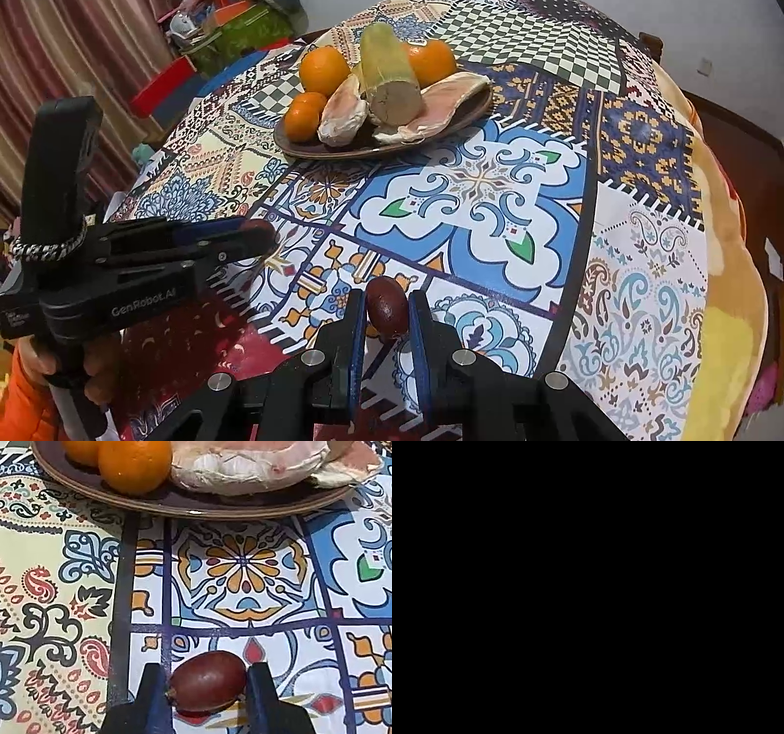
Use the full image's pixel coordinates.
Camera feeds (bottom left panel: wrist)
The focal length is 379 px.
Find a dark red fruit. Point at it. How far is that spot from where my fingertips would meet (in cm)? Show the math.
Where the fingertips would meet: pixel (208, 677), depth ≈ 13.1 cm
Dark red fruit: pixel (205, 679), depth ≈ 11.8 cm
Forward = object depth - fingertip depth = 11.8 - 13.1 = -1.3 cm
Right of the fingertips ≈ -0.1 cm
Down from the fingertips ≈ -0.3 cm
Distance = sqrt(forward^2 + right^2 + down^2) = sqrt((-1.3)^2 + (-0.1)^2 + (-0.3)^2) = 1.3 cm
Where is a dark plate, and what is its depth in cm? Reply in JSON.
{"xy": [85, 480], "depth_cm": 15.9}
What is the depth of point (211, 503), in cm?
16.6
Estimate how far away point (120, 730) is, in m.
0.086
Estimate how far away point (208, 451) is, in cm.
15.8
